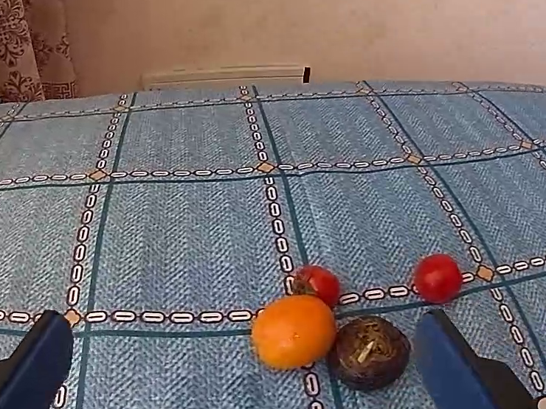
Operator: How wide does the orange fruit at x=291, y=329 measure? (Unit: mm)
Robot: 41 millimetres or so.
Operator: What distance is the red tomato at x=438, y=275 from the camera at? (Unit: mm)
Robot: The camera is 238 millimetres from the red tomato at x=438, y=275.
Operator: Calculate the distance from the red tomato at x=438, y=275 to the orange fruit at x=291, y=329. (Unit: mm)
Robot: Best guess: 95 millimetres.
